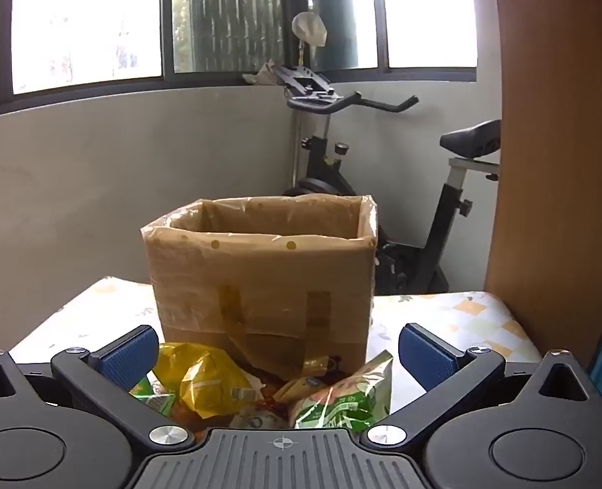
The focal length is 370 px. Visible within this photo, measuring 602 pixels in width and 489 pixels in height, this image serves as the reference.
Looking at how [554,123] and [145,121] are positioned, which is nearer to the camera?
[554,123]

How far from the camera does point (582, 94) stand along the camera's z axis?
0.509m

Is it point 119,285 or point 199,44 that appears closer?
point 119,285

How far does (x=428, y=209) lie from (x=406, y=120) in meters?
0.369

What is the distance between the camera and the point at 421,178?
144.4 cm

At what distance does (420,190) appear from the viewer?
146.1 cm

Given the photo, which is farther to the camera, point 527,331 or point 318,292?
point 527,331

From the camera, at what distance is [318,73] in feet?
5.948

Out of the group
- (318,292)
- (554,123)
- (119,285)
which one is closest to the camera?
(318,292)

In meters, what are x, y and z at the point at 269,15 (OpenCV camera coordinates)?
(-0.163, -1.269, 1.797)

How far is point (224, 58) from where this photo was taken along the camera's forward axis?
167.3cm

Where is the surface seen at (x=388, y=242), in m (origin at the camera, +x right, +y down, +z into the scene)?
(0.301, -0.006, 1.269)

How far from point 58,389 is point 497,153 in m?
1.230

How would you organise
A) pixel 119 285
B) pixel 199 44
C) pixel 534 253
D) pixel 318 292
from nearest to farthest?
pixel 318 292 < pixel 534 253 < pixel 119 285 < pixel 199 44

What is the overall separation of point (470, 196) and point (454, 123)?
0.277m

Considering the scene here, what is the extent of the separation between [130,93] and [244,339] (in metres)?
1.149

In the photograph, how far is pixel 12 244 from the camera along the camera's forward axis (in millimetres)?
1001

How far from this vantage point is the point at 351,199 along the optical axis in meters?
0.602

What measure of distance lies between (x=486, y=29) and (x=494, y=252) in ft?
2.941

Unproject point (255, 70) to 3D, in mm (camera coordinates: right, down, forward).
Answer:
(-229, -899, 1778)

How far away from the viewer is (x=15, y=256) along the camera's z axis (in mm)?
1015

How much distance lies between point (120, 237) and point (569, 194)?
4.571 ft

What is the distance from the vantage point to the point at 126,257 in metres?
1.326
